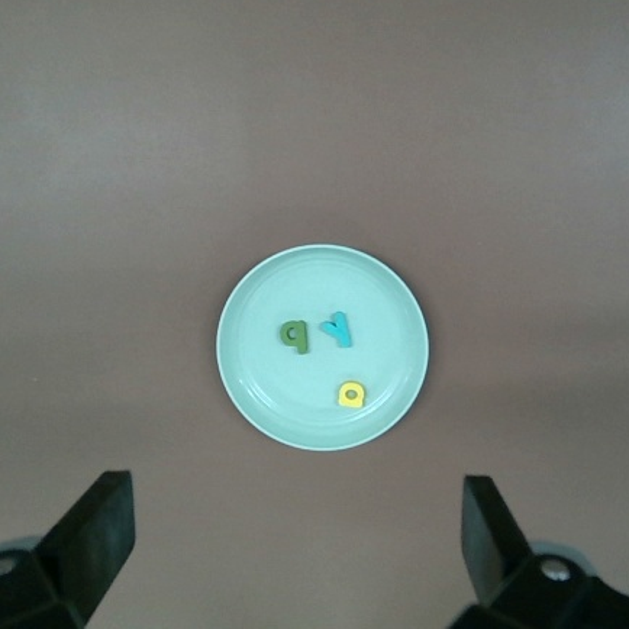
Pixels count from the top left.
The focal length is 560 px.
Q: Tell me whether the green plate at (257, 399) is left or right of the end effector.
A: Left!
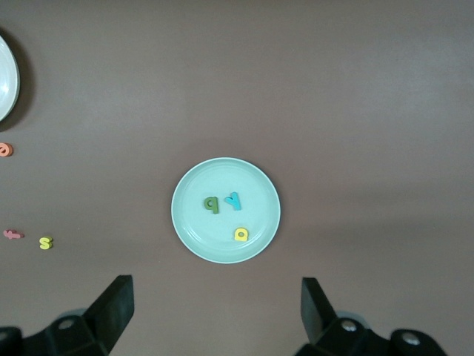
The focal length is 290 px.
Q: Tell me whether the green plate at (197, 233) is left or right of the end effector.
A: Left!
